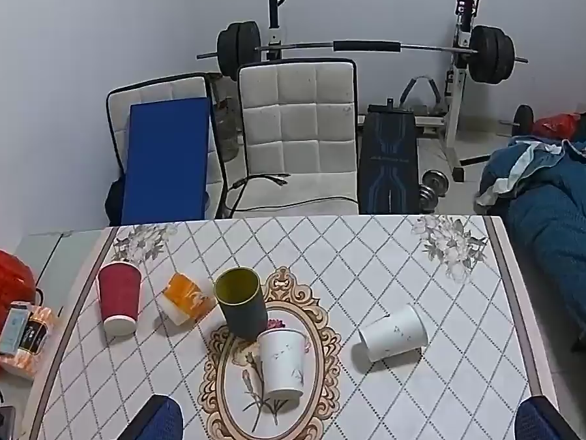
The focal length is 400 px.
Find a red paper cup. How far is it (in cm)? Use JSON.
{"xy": [117, 280], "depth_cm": 61.2}
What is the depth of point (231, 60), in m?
1.665
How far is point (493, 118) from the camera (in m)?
2.361
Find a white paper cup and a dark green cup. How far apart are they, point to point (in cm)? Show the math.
White paper cup: pixel (396, 333), depth ≈ 56.3 cm
Dark green cup: pixel (237, 289), depth ≈ 58.6 cm
Gap across the image ≈ 24.1 cm
Depth gap = 58.6 - 56.3 = 2.3 cm
Distance = sqrt(gap across the image^2 + depth gap^2) = sqrt(24.1^2 + 2.3^2) = 24.2 cm
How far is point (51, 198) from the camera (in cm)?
91.9
